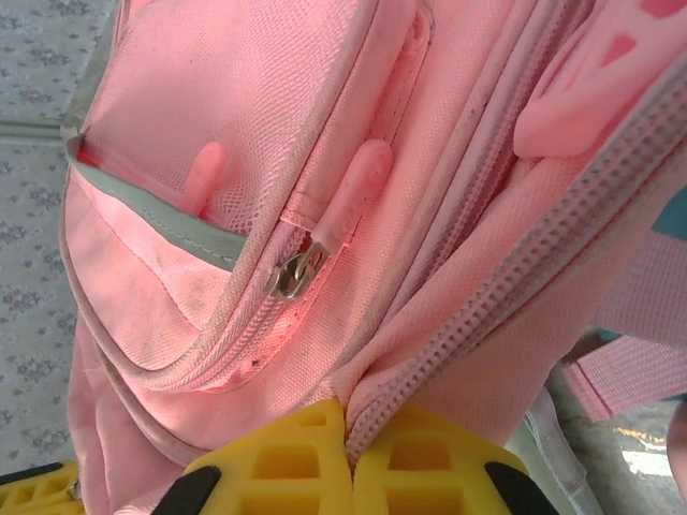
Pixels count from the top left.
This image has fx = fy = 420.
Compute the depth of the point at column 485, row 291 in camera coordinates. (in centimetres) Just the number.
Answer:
6.8
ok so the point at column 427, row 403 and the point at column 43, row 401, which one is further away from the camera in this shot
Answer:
point at column 43, row 401
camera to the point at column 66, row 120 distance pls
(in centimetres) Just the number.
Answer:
68.5
